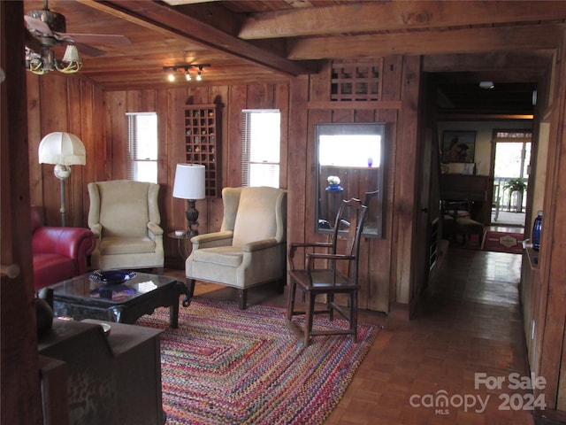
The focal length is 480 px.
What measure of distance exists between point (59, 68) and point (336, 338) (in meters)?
2.59

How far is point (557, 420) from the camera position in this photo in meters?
2.48

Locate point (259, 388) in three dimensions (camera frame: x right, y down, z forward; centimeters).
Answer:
(-14, 103, 282)

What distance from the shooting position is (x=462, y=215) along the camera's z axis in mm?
8391

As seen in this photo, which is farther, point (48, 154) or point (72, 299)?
point (48, 154)

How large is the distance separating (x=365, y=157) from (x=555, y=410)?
7.45ft

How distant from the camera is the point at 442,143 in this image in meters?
10.5

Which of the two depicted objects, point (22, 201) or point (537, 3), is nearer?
point (22, 201)

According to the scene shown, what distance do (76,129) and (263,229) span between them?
2.56 m

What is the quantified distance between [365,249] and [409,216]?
474mm

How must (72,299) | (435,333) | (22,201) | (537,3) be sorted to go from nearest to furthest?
(22,201) → (537,3) → (72,299) → (435,333)

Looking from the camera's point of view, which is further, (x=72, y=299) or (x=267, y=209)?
(x=267, y=209)

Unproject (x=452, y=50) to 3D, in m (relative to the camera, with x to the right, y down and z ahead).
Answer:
(1.19, -1.14, 3.39)

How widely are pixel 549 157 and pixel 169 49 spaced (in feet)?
10.1

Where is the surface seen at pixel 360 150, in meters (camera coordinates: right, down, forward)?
(0.65, -0.52, 4.07)

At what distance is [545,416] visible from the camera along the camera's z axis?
8.22ft

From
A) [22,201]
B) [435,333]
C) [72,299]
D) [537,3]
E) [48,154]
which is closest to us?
[22,201]

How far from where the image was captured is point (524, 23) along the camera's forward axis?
310 centimetres

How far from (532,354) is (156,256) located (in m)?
3.49

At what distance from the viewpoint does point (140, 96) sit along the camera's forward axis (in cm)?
570

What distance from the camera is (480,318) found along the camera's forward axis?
4.16 meters

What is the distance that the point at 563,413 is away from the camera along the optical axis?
2484mm

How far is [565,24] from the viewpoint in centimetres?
280
